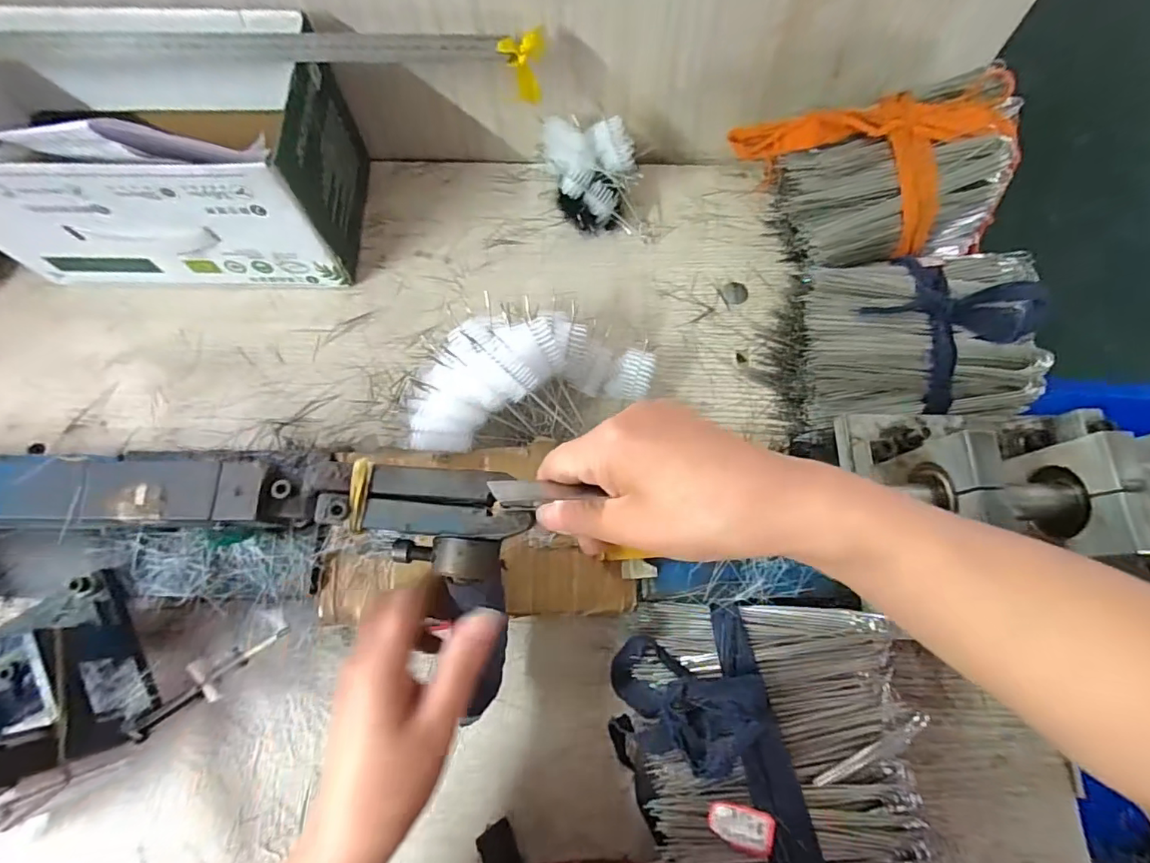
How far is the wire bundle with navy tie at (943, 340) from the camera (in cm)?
39.2
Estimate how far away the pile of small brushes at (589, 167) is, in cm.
47.6
